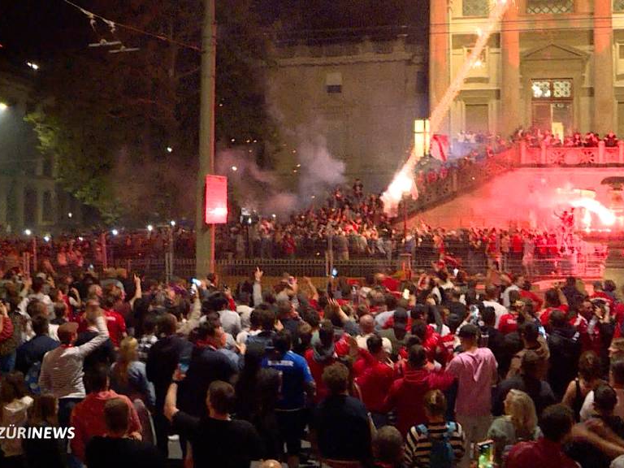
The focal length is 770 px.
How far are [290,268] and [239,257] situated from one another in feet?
12.8

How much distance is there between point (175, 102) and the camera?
96.1ft

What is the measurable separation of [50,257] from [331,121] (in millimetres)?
22991

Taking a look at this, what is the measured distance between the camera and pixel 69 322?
7076 mm

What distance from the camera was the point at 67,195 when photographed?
2174 inches

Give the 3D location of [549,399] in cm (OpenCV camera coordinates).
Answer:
(195, 136, 619)

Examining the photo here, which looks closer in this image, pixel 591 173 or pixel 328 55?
pixel 591 173

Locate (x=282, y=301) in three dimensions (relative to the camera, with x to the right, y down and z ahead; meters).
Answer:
(-0.34, 0.76, 8.76)

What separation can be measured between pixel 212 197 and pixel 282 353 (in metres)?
9.25

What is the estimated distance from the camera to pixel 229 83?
31362 millimetres

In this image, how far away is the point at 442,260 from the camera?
19940 millimetres

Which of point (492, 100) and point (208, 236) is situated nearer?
point (208, 236)

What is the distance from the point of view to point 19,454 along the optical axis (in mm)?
6054

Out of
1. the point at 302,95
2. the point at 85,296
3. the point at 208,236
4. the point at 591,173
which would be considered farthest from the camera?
the point at 302,95

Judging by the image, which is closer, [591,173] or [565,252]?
[565,252]

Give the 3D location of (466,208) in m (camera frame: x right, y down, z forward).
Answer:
(5.99, -0.99, 29.41)

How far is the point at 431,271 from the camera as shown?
62.8 ft

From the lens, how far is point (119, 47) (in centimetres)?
2848

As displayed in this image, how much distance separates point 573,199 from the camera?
93.7 ft

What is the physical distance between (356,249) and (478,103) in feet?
59.0

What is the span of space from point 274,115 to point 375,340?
119 ft

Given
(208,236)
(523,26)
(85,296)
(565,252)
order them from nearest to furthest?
1. (85,296)
2. (208,236)
3. (565,252)
4. (523,26)

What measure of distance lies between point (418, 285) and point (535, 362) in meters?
6.81
